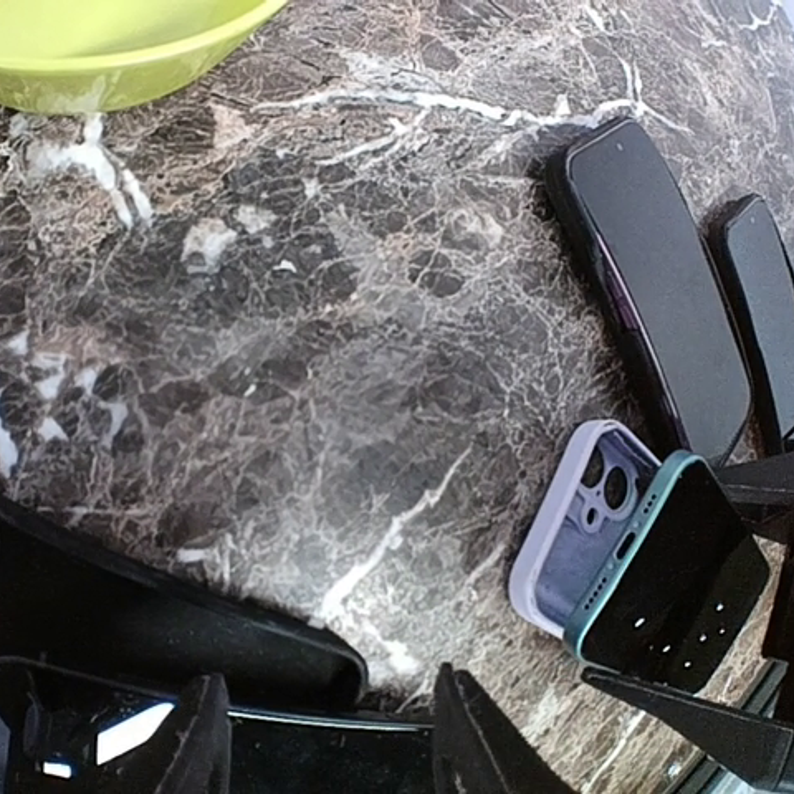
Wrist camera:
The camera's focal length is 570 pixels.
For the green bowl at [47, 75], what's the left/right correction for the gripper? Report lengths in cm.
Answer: Roughly 5.4 centimeters to the left.
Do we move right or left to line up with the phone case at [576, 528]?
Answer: I'm going with right.
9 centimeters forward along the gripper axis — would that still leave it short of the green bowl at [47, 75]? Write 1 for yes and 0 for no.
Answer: 0
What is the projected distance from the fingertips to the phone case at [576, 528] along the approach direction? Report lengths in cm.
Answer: The phone case at [576, 528] is 7.9 centimeters ahead.
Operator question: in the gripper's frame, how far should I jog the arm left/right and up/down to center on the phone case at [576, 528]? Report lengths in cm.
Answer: Shift 8.3 centimeters to the right and 2.3 centimeters down.
